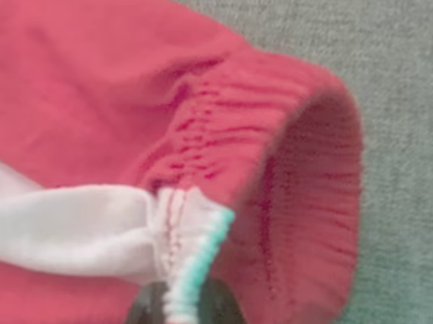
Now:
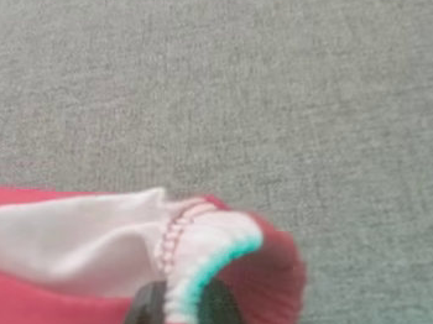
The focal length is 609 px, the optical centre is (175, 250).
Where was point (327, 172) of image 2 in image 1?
out of view
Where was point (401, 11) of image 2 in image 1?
out of view
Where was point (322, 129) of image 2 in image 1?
out of view
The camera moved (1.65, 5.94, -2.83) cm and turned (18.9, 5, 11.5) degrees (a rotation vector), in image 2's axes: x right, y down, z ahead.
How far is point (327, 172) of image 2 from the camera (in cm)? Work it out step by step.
Same point in image 1: out of view, so can't triangulate
Estimated depth ≈ 13.4 cm
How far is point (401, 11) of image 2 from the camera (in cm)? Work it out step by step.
Same point in image 1: out of view, so can't triangulate
Estimated depth ≈ 16.4 cm
